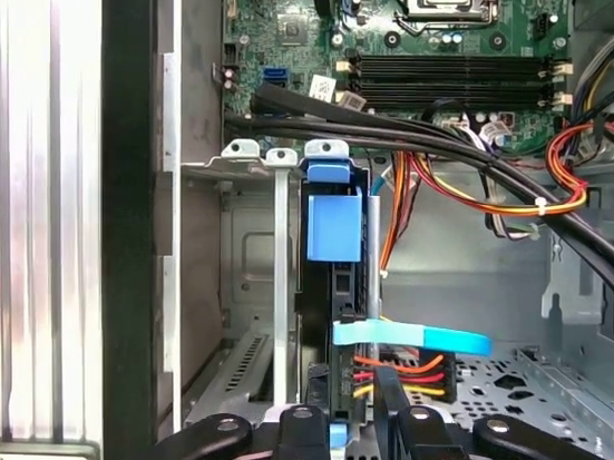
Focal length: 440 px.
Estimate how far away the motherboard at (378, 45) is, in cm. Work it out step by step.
Actual size ≈ 24.3 cm
Opposite edges: (224, 45), (567, 45)
Apparent size = 567 − 224 = 343 px
Distance from the camera = focal length × actual size / apparent size = 440 × 24.3 / 343 = 31.2 cm
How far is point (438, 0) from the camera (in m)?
0.31
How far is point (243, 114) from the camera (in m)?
0.31
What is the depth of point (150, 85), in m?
0.16
